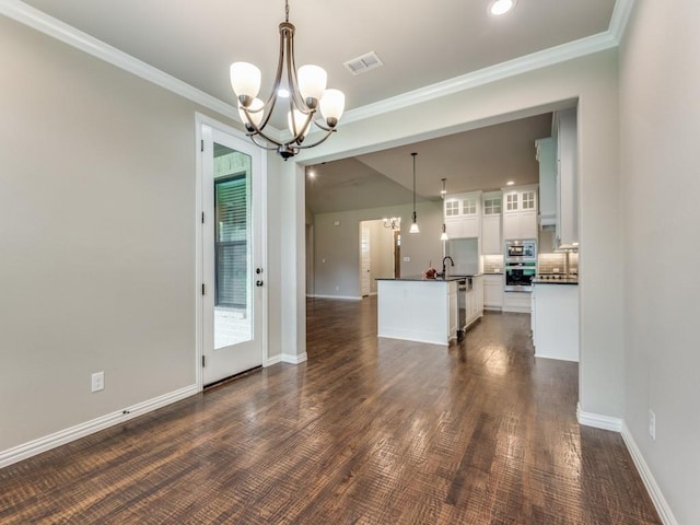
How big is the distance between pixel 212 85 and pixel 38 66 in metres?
1.16

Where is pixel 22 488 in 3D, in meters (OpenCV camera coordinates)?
(-1.72, 1.19, 1.71)

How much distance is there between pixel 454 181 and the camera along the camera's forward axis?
6945mm

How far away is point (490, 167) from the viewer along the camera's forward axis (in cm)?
593

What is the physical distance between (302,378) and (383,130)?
2.62 m

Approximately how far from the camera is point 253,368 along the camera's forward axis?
11.8 feet

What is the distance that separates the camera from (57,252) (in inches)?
84.0

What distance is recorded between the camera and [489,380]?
324 cm

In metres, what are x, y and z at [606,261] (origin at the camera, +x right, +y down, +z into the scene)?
(1.79, 0.00, 2.28)

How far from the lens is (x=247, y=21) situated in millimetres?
2119

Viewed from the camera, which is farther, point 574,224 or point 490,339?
point 490,339

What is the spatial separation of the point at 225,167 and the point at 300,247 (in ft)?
3.95

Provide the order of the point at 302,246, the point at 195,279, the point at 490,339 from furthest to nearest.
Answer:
the point at 490,339
the point at 302,246
the point at 195,279

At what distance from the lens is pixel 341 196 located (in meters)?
9.81

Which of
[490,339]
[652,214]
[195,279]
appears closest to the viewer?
[652,214]

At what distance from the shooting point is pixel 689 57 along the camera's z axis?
124 centimetres

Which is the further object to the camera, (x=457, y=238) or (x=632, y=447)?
(x=457, y=238)

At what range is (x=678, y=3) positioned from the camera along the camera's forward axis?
1.31 m

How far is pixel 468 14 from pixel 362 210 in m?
8.41

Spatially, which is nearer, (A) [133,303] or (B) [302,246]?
(A) [133,303]

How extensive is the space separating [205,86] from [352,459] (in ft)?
10.4

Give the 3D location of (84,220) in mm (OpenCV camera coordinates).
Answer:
(-1839, -292, 2260)

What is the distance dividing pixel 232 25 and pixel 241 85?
0.77 meters
